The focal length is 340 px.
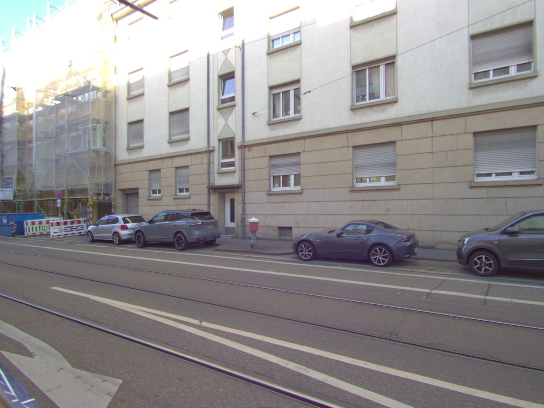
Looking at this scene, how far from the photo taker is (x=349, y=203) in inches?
541

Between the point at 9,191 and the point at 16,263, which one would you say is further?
the point at 9,191

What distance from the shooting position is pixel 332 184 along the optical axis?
1417 centimetres

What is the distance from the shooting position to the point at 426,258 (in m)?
10.4

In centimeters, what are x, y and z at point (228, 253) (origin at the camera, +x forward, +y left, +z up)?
(1266, 164, -181)

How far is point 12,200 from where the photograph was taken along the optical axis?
28175mm

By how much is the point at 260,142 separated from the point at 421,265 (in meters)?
9.17

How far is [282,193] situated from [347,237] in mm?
5993

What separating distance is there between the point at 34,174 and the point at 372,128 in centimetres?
2525

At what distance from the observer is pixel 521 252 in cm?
760

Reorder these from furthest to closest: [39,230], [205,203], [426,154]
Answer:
1. [39,230]
2. [205,203]
3. [426,154]

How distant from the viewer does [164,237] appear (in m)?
14.2

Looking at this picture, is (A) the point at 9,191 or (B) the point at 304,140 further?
(A) the point at 9,191

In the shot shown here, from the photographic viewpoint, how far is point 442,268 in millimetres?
9033

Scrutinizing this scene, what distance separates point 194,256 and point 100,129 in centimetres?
1565

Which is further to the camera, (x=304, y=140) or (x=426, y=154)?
(x=304, y=140)

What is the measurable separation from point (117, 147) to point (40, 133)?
754 cm

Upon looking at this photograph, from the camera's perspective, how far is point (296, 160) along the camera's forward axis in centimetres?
1536

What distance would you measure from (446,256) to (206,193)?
11924mm

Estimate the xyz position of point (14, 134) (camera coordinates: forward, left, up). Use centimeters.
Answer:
(2814, 2150, 566)

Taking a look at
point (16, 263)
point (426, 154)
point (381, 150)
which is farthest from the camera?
point (381, 150)

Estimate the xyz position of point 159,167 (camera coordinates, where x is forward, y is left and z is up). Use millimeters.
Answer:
(20399, 6770, 2134)

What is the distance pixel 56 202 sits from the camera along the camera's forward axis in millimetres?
23311
